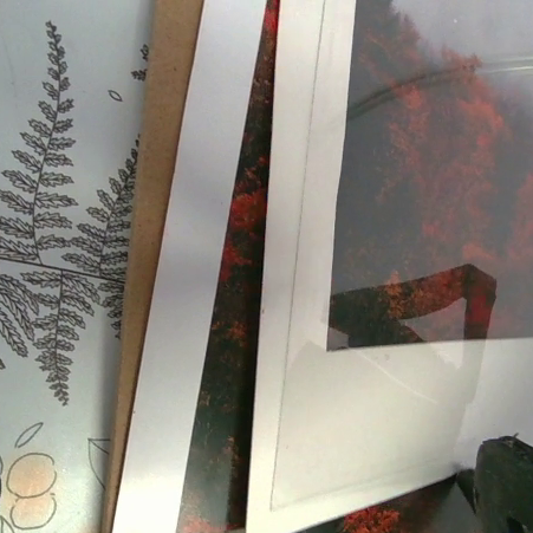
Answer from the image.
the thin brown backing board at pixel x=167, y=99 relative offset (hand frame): 0.015 m to the left, 0.060 m up, 0.051 m forward
